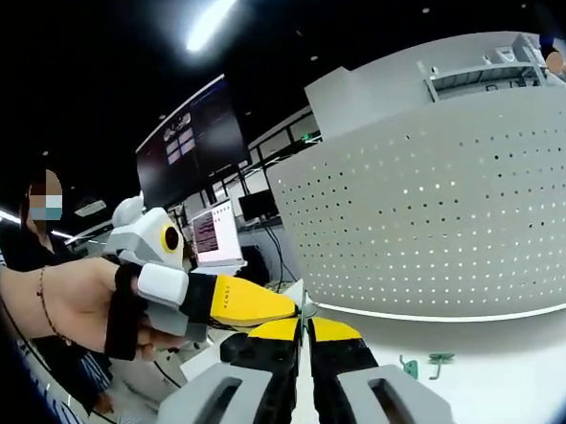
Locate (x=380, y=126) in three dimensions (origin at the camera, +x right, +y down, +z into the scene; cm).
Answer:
(14.4, -13.2, 26.2)

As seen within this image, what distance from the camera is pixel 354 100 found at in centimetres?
248.8

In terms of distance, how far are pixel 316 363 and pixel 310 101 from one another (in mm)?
3453

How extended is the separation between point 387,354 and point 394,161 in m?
0.324

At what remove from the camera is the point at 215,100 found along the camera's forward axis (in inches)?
22.89

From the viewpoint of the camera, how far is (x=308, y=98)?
115.72 inches

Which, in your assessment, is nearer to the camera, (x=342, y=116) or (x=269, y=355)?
(x=269, y=355)

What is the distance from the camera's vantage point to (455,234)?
0.715 feet

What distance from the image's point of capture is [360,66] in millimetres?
2252

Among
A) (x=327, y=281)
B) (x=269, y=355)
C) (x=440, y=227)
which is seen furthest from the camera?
(x=327, y=281)

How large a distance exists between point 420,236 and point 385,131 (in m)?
0.173

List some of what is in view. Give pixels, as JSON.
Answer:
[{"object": "worktop", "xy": [520, 370]}]

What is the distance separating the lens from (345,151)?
31.8cm

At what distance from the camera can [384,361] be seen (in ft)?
0.780

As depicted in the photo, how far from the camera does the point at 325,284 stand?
45.0cm

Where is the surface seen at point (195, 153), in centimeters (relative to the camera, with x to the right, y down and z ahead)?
(-30.5, -20.4, 63.9)

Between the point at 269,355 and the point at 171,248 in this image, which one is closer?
the point at 269,355

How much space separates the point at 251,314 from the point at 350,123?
9.971 feet
